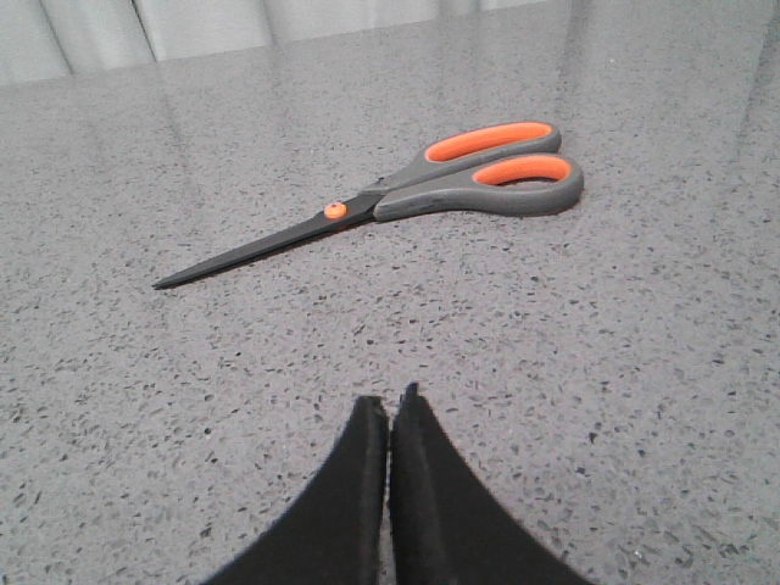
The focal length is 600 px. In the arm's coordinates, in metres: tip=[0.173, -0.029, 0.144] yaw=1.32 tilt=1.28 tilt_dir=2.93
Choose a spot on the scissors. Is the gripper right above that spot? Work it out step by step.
Scissors: pixel (480, 170)
Going straight down, the gripper lands at: (407, 556)
Offset right in the image ~ 0.039 m
Offset up in the image ~ 0.178 m
Image right, in the arm's axes = (cos(yaw), sin(yaw)) = (cos(1.32), sin(1.32)) = (0.248, 0.969)
Image up, in the arm's axes = (-sin(yaw), cos(yaw)) = (-0.969, 0.248)
Move = offset right * image right + offset up * image up = 0.039 * (0.248, 0.969) + 0.178 * (-0.969, 0.248) = (-0.163, 0.082) m
New position = tip + move = (0.173, -0.029) + (-0.163, 0.082) = (0.010, 0.053) m
Distance to move = sqrt((-0.163)**2 + 0.082**2) = 0.182 m
Lined up (within 0.02 m)? 0.182 >= 0.02, so no
